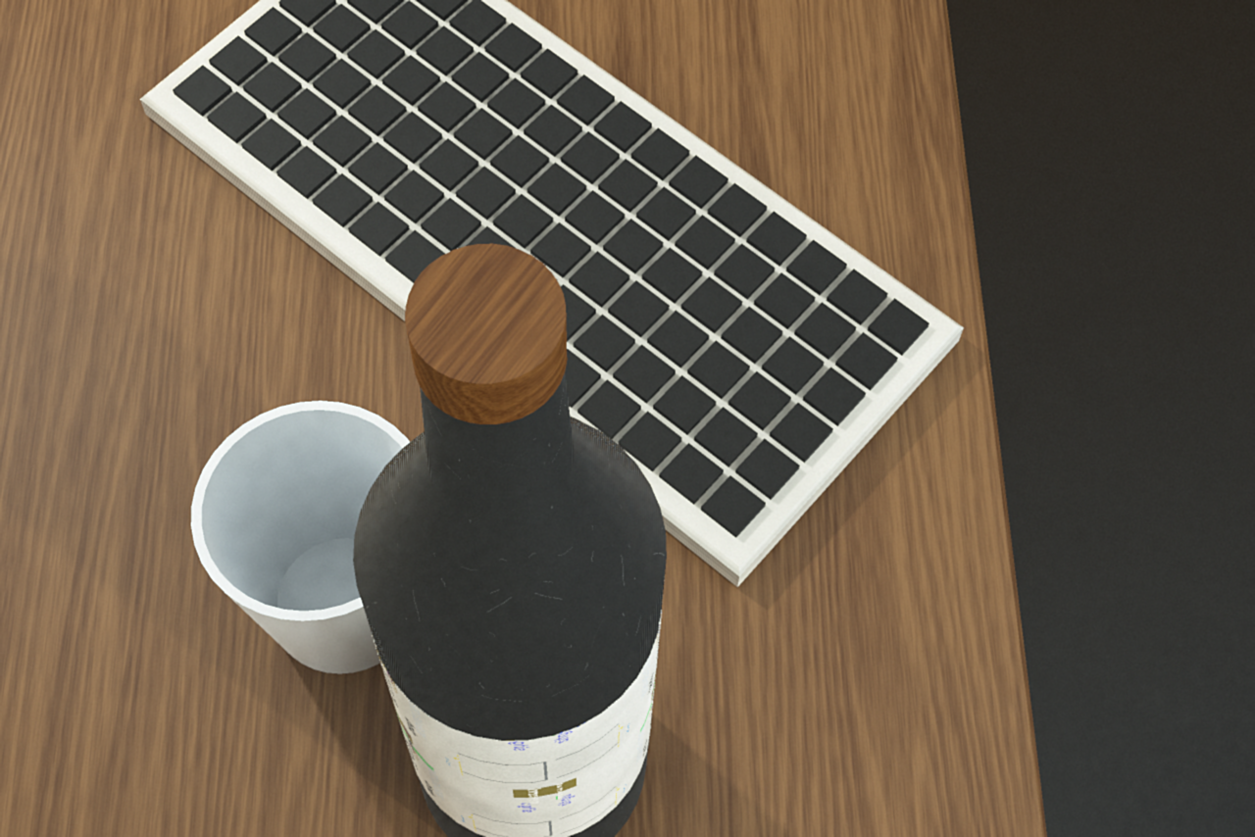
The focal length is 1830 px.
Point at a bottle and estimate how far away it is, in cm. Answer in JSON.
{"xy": [512, 567], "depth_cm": 40.0}
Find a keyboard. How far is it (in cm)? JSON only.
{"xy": [612, 202], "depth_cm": 69.2}
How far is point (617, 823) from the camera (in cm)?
58.8
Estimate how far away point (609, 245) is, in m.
0.680
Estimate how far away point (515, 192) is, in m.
0.692
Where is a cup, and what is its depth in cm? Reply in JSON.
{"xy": [295, 525], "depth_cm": 62.4}
